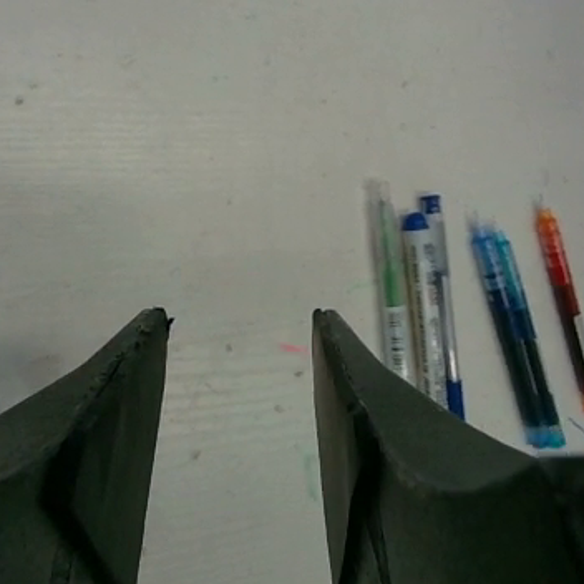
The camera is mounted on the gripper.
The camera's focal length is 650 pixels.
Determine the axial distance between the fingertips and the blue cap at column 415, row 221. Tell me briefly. Close to 0.102 metres.
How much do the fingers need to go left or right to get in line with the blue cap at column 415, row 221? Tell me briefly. About 0.066 metres to the right.
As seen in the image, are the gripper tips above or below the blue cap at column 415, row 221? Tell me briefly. In the image, the gripper tips are below the blue cap at column 415, row 221.
